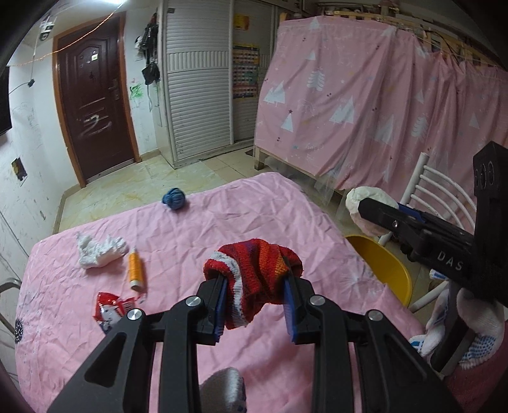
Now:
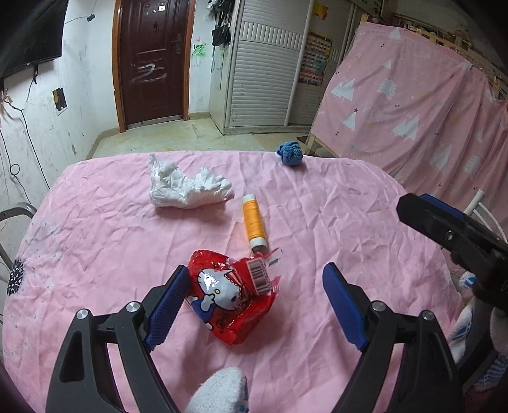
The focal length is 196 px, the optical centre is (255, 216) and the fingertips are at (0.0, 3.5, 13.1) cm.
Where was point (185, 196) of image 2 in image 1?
[96, 259]
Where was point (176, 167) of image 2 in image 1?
[92, 238]
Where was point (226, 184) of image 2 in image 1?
[122, 243]
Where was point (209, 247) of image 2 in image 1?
[111, 291]
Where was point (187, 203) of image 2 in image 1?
[98, 264]
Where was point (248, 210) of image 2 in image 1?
[130, 261]
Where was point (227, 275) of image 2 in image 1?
[116, 309]
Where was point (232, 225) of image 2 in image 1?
[126, 272]
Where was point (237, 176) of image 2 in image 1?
[133, 233]
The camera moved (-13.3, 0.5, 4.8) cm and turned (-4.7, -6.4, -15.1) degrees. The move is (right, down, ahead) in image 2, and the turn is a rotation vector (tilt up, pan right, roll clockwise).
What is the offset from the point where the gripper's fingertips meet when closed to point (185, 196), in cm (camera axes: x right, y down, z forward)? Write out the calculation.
Match in image 1: (96, 259)
Lens distortion: too large to triangulate
Depth ≈ 17.0 cm
Right of the camera ≈ -6.3 cm
Down from the camera ≈ -1.8 cm
Offset = (right, down, depth) - fingertips = (-6.3, -1.8, 17.0) - (0.0, 3.5, 13.1) = (-6.3, -5.3, 3.9) cm
Would the fingertips close on that exact spot? no
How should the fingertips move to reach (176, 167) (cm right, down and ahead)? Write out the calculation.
Match in image 1: (92, 238)
Lens distortion: too large to triangulate
Depth ≈ 18.7 cm
Right of the camera ≈ -8.2 cm
Down from the camera ≈ -5.1 cm
Offset = (right, down, depth) - fingertips = (-8.2, -5.1, 18.7) - (0.0, 3.5, 13.1) = (-8.2, -8.6, 5.6) cm
Would the fingertips close on that exact spot? no
